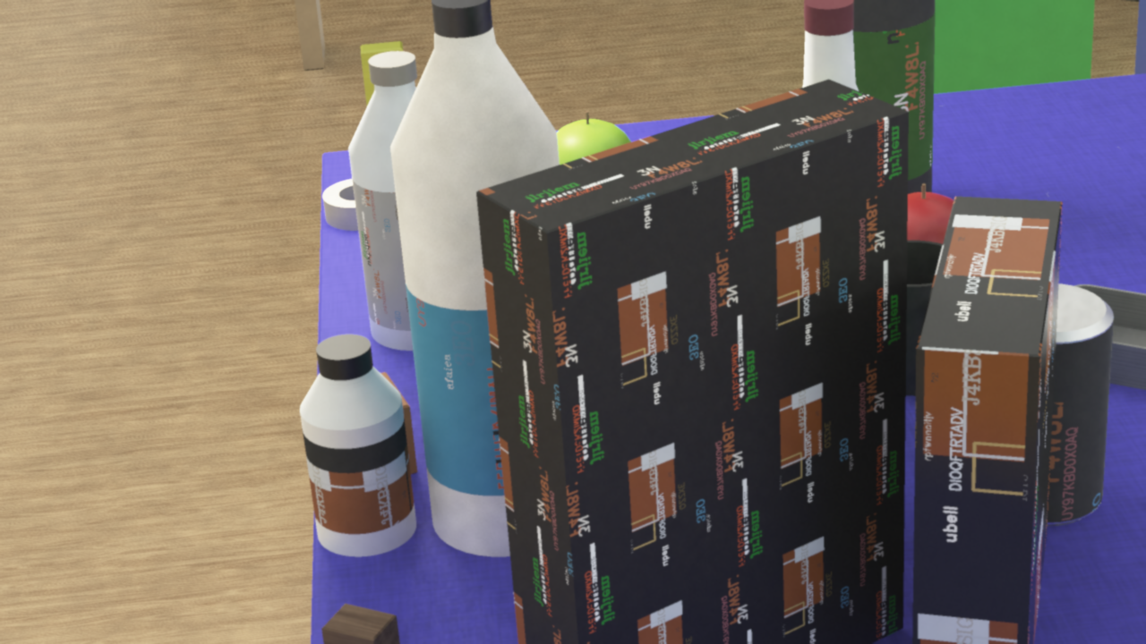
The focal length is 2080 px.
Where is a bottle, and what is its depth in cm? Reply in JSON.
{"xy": [356, 453], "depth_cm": 114.2}
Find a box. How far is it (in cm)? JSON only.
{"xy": [986, 423], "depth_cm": 93.3}
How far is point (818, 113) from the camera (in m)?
0.95
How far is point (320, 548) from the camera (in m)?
1.18
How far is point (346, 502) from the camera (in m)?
1.16
